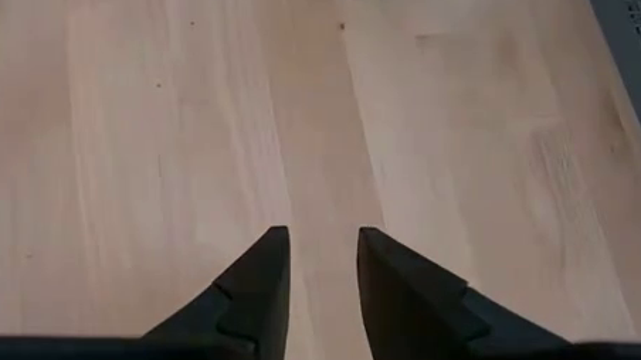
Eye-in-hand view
Distance from camera: which is greater, the spot at pixel 559,126 or the spot at pixel 194,19? Answer in a sentence.
I'd go with the spot at pixel 559,126.

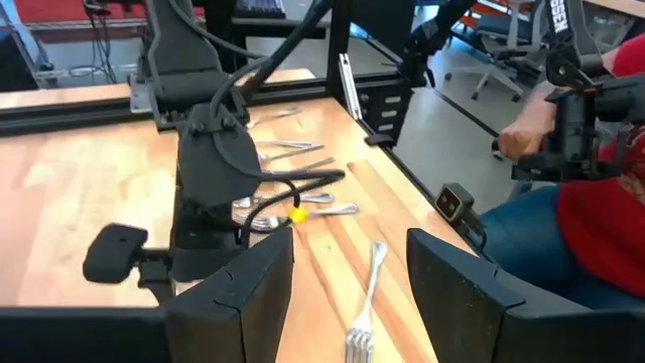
Distance from camera: which is greater, the spot at pixel 185,189 or the spot at pixel 318,167? Answer in a sentence.
I'd go with the spot at pixel 318,167.

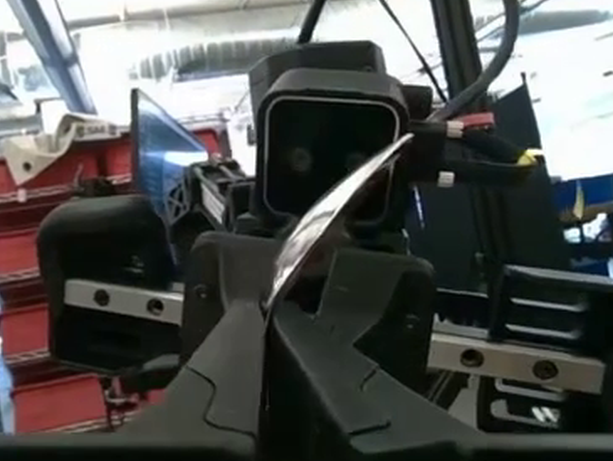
Distance from camera: which is greater, the spot at pixel 568,24 or the spot at pixel 190,392? Answer in a sentence.
I'd go with the spot at pixel 568,24.

